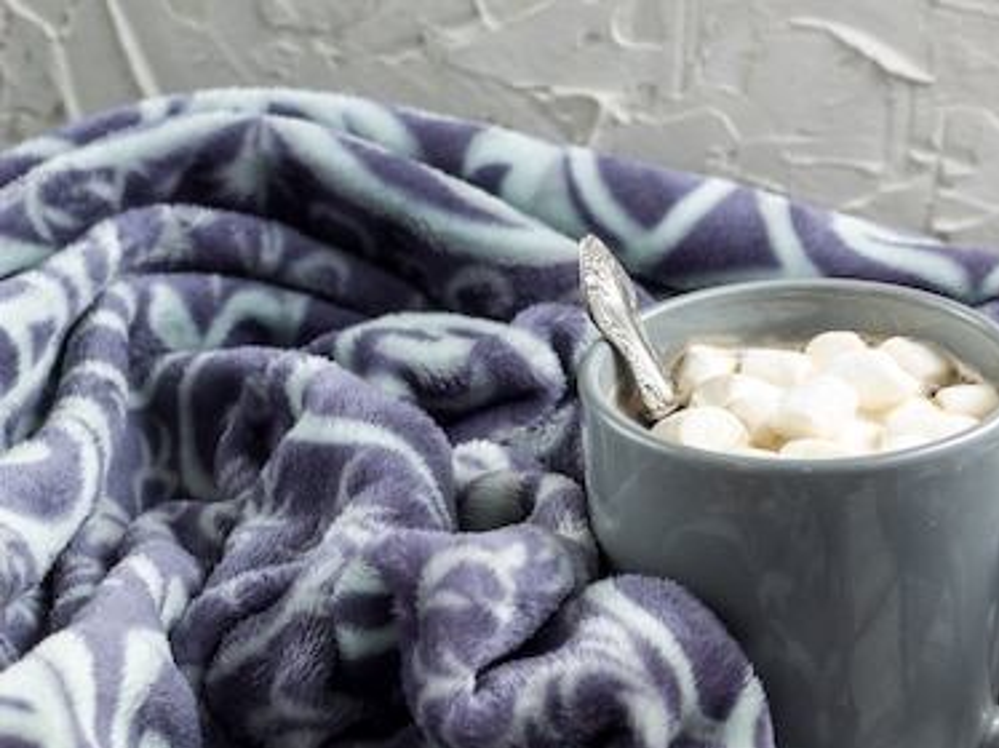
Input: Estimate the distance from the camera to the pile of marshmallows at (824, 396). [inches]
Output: 22.1
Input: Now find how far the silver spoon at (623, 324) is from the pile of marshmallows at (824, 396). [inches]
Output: 1.8
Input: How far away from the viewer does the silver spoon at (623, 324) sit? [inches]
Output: 22.7
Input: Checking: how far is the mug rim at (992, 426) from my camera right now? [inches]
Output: 21.5
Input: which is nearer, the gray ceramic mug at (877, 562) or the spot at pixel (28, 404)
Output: gray ceramic mug at (877, 562)
